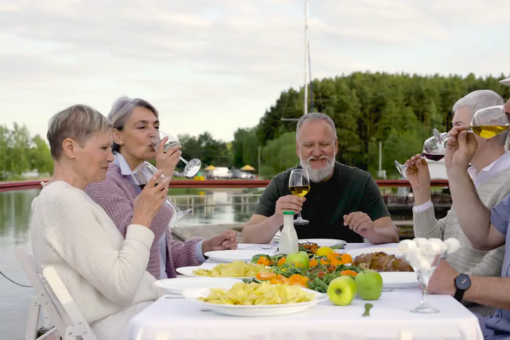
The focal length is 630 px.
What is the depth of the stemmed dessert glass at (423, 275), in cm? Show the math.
Edge pixels: (425, 251), (421, 313)
Real size ≈ 14.0 cm
Size in the image = √((425 - 421)² + (313 - 251)²) = 62 px
Distance = focal length · real size / size in the image = 630 · 14.0 / 62 = 142.3 cm
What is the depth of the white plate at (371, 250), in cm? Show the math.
Edge pixels: (346, 252), (400, 251)
Real size ≈ 23.1 cm
Size in the image = √((400 - 346)² + (252 - 251)²) = 54 px
Distance = focal length · real size / size in the image = 630 · 23.1 / 54 = 269.5 cm
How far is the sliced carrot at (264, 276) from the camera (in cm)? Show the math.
Edge pixels: (255, 276), (276, 276)
Real size ≈ 5.9 cm
Size in the image = 276 - 255 = 21 px
Distance = focal length · real size / size in the image = 630 · 5.9 / 21 = 177.0 cm
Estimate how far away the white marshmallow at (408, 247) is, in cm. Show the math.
Edge pixels: (398, 246), (416, 246)
Real size ≈ 4.1 cm
Size in the image = 416 - 398 = 18 px
Distance = focal length · real size / size in the image = 630 · 4.1 / 18 = 143.5 cm
